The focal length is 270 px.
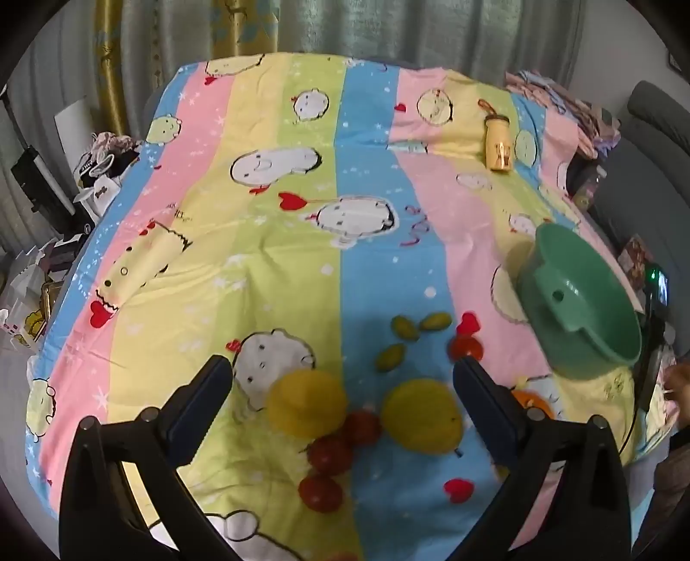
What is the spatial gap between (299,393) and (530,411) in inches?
5.17

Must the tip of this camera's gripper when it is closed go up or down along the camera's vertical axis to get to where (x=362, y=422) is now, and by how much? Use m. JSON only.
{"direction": "down", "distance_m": 0.063}

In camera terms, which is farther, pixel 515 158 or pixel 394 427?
pixel 515 158

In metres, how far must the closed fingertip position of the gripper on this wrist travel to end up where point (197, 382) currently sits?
0.074

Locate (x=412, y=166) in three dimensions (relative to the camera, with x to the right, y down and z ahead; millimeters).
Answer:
(127, -224, 466)

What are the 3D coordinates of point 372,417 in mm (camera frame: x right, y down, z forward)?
(19, 95, 170)

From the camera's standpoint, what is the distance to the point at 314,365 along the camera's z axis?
0.213 m

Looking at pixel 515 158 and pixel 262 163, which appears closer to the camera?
pixel 262 163

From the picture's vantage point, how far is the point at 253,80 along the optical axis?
426mm

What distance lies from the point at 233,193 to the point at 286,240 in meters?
0.169

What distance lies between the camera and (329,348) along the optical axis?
22.6 centimetres

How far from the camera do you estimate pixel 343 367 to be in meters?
0.217

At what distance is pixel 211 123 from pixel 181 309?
1.478ft

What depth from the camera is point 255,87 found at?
0.433 meters

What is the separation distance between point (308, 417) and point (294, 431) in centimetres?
1.6

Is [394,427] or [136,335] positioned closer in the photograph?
[394,427]

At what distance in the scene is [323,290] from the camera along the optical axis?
0.253 metres

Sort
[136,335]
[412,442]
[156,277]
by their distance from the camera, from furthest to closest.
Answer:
[156,277] > [136,335] > [412,442]

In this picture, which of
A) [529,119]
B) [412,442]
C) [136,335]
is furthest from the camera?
[529,119]

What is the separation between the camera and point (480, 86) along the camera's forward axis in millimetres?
484

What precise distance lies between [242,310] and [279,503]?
0.155m

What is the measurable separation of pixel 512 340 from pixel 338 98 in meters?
0.549

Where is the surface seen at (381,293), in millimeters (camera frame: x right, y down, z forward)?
(36, 11, 262)

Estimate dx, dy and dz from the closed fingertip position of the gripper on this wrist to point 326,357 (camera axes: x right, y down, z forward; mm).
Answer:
(-17, 30, 90)

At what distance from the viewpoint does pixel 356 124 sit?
0.508 m

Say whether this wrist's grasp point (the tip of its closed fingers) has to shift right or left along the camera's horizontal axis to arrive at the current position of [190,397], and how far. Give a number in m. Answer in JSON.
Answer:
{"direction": "left", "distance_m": 0.051}

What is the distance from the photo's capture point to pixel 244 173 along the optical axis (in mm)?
400
